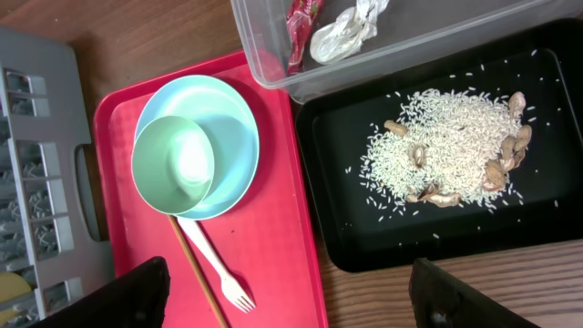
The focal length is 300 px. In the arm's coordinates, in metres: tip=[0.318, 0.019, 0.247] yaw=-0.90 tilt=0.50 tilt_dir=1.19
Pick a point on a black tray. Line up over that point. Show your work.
Black tray: at (369, 244)
Where the gripper would land: (347, 195)
Gap right in the picture ≈ 0.024 m
Gap up in the picture ≈ -0.055 m
Picture right, in the arm's axes = (cos(yaw), sin(yaw)) = (cos(-0.90), sin(-0.90)) = (0.622, -0.783)
Picture up, in the arm's axes = (-sin(yaw), cos(yaw)) = (0.783, 0.622)
Move = gap right × picture right + gap up × picture up = 0.024 × (0.622, -0.783) + (-0.055) × (0.783, 0.622) = (-0.028, -0.053) m
New position = tip + move = (0.318, 0.019) + (-0.028, -0.053) = (0.290, -0.034) m
Distance to move = √((-0.028)² + (-0.053)²) = 0.060 m
Lined up before moving (within 0.02 m)? 0.060 ≥ 0.02, so no
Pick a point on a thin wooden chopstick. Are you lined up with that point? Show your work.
Thin wooden chopstick: at (203, 279)
Where the gripper would land: (347, 195)
Gap right in the picture ≈ -0.190 m
Gap up in the picture ≈ -0.120 m
Picture right, in the arm's axes = (cos(yaw), sin(yaw)) = (cos(-0.90), sin(-0.90)) = (0.622, -0.783)
Picture up, in the arm's axes = (-sin(yaw), cos(yaw)) = (0.783, 0.622)
Move = gap right × picture right + gap up × picture up = -0.190 × (0.622, -0.783) + (-0.120) × (0.783, 0.622) = (-0.212, 0.074) m
New position = tip + move = (0.318, 0.019) + (-0.212, 0.074) = (0.106, 0.093) m
Distance to move = √((-0.212)² + 0.074²) = 0.225 m
Lined up (within 0.02 m)? 0.225 ≥ 0.02, so no
